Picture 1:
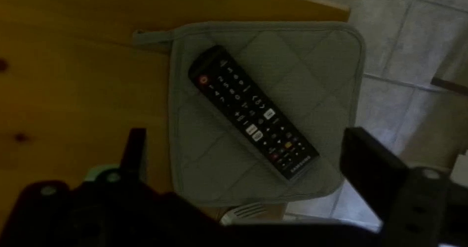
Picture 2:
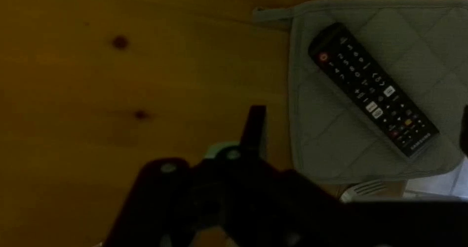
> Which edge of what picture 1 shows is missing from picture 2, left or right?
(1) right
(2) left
(1)
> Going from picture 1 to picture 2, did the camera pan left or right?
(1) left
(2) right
(1)
